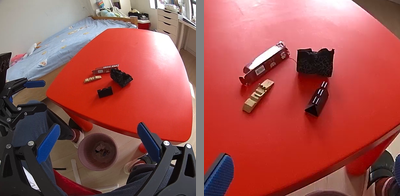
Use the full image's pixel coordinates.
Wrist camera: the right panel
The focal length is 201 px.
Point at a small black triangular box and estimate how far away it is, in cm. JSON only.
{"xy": [317, 100], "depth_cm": 24.2}
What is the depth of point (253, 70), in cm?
26.3
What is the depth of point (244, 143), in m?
0.214
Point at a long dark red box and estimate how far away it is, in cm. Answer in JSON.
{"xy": [265, 63], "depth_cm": 27.9}
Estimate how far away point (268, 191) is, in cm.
18.7
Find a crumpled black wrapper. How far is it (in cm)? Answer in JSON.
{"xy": [315, 62], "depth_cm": 28.0}
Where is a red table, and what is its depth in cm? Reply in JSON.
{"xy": [279, 11], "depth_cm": 40.2}
